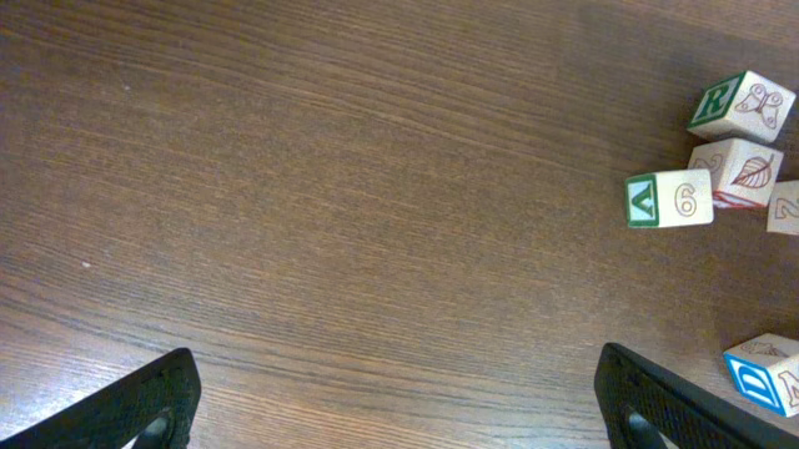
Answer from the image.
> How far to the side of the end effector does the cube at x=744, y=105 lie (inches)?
right 7.5
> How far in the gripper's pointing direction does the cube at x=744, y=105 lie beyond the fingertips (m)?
0.157
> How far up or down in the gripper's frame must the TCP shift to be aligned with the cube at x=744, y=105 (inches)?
up 1.4
